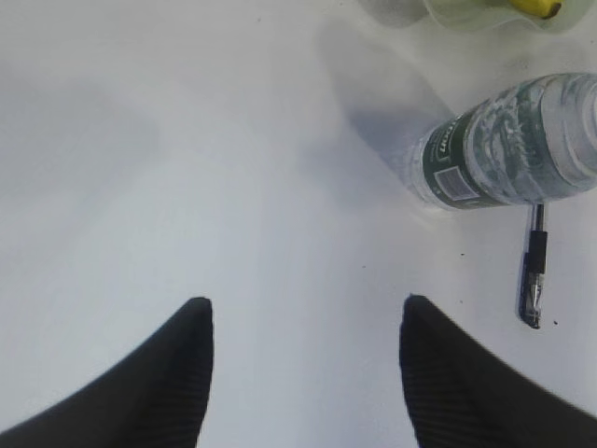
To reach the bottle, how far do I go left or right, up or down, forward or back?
98 mm right, 24 mm up, 101 mm forward
